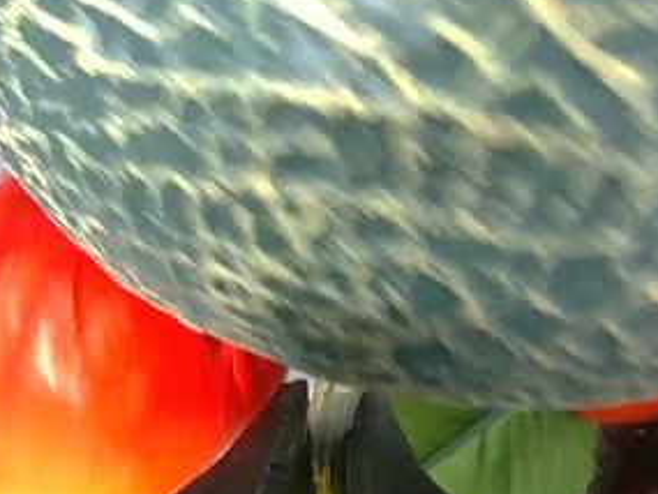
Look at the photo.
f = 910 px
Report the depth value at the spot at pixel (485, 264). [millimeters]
I'd estimate 74 millimeters.
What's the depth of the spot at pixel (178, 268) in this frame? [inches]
3.6 inches from the camera.
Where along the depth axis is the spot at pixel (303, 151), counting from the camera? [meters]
Maybe 0.070 meters.
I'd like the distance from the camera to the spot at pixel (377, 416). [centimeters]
12.4 centimeters from the camera.
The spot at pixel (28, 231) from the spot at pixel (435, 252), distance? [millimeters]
It's about 93 millimeters.
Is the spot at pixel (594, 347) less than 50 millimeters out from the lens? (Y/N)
N
